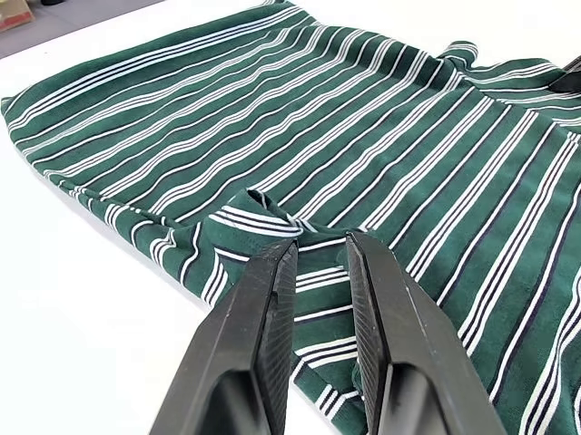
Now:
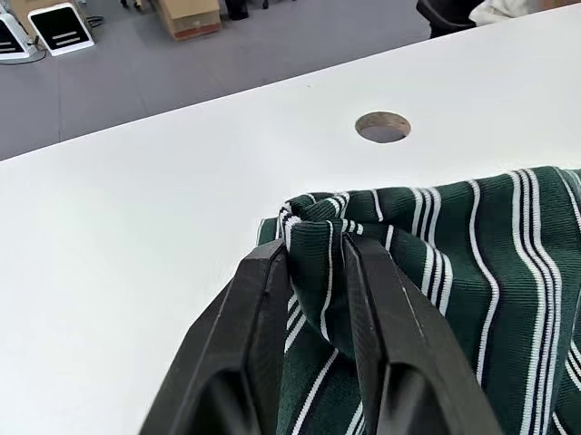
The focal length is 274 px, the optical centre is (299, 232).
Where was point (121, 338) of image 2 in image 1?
out of view
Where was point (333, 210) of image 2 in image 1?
moved
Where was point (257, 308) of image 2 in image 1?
on the gripper
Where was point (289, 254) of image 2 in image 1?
on the gripper
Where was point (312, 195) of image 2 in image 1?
moved
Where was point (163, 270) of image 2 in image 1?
out of view
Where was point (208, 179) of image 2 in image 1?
out of view
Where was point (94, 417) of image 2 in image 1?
out of view
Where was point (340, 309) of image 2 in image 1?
moved
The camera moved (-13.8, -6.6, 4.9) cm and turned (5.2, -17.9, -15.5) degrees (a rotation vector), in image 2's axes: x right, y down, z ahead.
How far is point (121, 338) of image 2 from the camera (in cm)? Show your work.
In image 1: out of view, so can't triangulate
Depth ~ 17.3 cm
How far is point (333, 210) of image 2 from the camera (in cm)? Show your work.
In image 1: it moved, so can't triangulate
Depth ~ 10.7 cm
